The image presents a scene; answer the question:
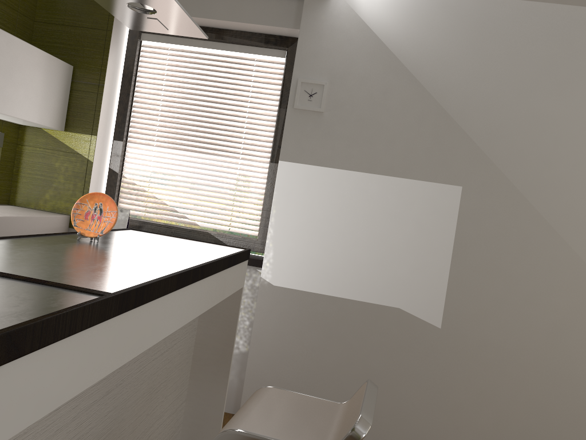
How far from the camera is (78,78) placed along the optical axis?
11.0 feet

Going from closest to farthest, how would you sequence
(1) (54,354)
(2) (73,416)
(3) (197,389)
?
(1) (54,354)
(2) (73,416)
(3) (197,389)

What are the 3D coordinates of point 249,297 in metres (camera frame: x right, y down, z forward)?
(-0.28, 0.50, 3.25)

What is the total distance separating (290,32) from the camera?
3.27m

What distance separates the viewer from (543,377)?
2.92 metres

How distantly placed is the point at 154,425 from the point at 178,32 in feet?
5.39

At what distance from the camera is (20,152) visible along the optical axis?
135 inches

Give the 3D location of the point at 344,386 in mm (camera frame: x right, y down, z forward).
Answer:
(309, 1003, 3063)

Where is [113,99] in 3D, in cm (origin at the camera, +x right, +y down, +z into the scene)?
(-124, -83, 348)

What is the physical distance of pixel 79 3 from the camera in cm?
336

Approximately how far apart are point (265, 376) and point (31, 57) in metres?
2.34

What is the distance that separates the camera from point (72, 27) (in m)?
3.37

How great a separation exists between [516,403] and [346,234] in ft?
4.53

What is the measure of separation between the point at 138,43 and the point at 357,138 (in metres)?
1.68

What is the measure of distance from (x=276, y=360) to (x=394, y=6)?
2.24 metres

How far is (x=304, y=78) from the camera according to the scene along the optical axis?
10.1 ft

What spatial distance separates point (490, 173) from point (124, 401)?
227 centimetres

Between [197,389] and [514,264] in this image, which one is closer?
[197,389]

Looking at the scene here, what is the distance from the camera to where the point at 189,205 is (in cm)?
350

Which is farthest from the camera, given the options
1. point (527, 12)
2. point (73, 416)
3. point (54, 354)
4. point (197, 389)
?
point (527, 12)

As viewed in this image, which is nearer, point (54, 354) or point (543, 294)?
point (54, 354)

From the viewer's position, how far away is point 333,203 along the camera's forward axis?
120 inches

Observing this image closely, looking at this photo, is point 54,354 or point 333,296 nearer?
point 54,354
